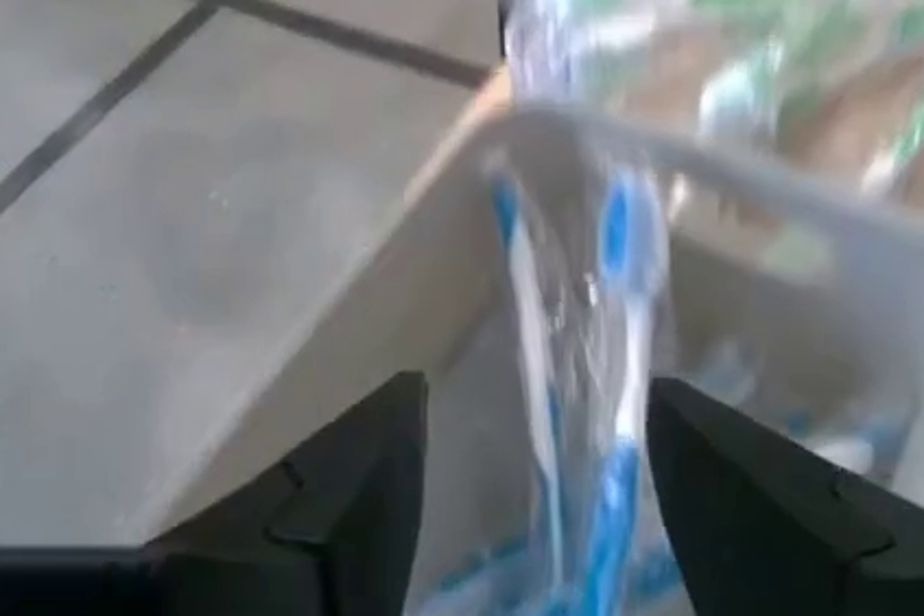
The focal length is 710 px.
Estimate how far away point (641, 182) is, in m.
0.17
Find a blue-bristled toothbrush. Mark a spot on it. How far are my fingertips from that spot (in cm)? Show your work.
Where the fingertips would meet: at (544, 420), depth ≈ 11.0 cm
Blue-bristled toothbrush: at (510, 202), depth ≈ 19.0 cm
Forward = object depth - fingertip depth = 19.0 - 11.0 = 8.0 cm
Right of the fingertips ≈ -0.2 cm
Down from the fingertips ≈ -4.4 cm
Straight-line distance = √(forward² + right² + down²) = √(8.0² + (-0.2)² + (-4.4)²) = 9.1 cm
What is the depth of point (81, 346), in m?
1.28
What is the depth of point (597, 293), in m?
0.17
